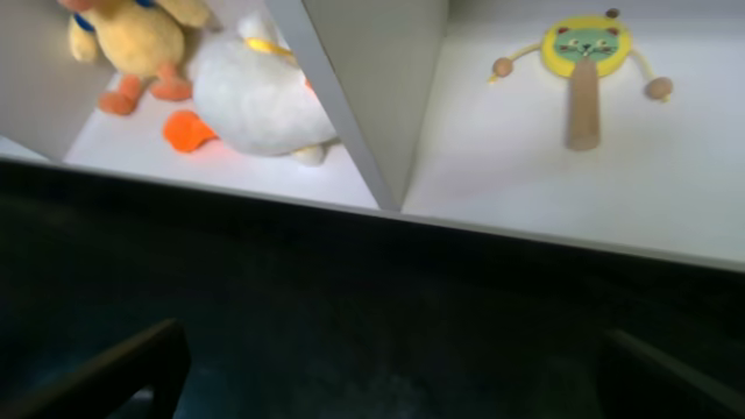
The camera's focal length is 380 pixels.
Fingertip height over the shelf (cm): 11.3
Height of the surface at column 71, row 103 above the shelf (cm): 1.8
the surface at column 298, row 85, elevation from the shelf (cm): 6.0
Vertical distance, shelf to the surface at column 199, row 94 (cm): 6.1
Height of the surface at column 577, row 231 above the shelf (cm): 0.0
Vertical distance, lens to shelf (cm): 21.3
